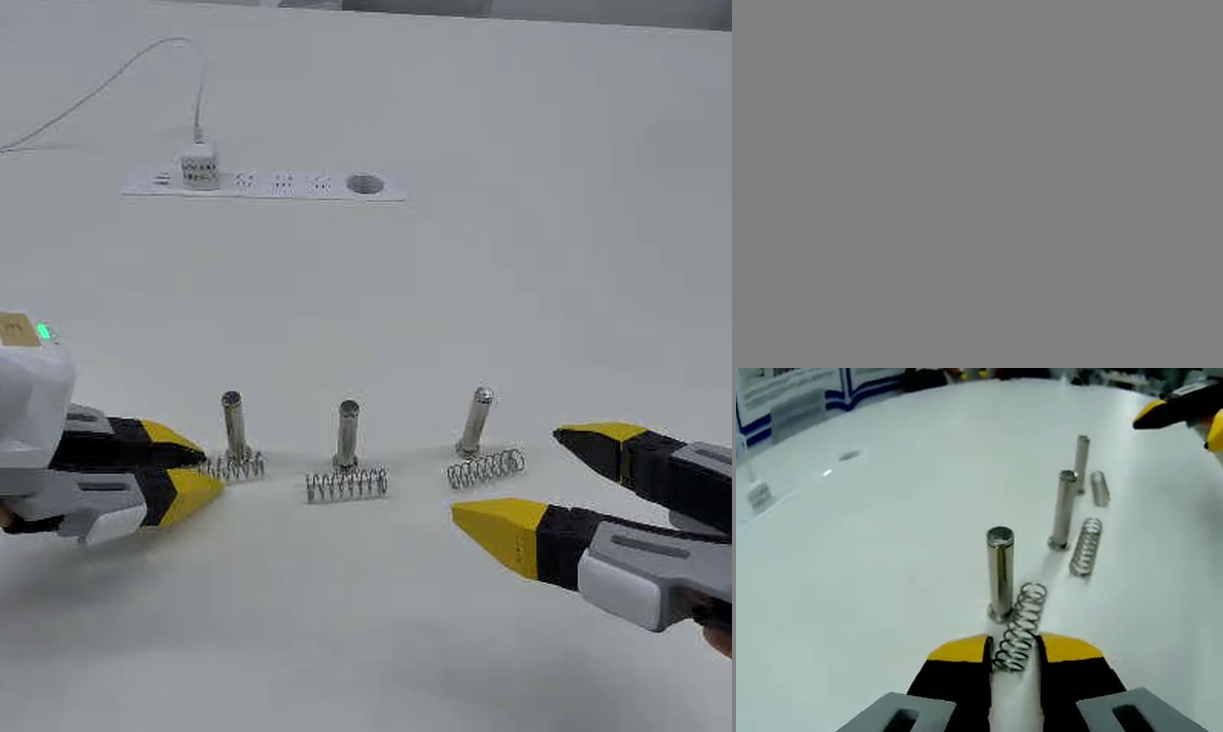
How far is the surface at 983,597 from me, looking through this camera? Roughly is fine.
approx. 0.15 meters

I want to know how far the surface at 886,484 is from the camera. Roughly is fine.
approx. 0.27 meters

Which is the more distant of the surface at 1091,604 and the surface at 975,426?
the surface at 975,426

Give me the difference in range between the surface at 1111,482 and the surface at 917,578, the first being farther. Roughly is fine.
approx. 0.08 meters

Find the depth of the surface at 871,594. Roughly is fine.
approx. 0.16 meters

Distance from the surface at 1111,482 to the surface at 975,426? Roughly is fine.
approx. 0.29 meters

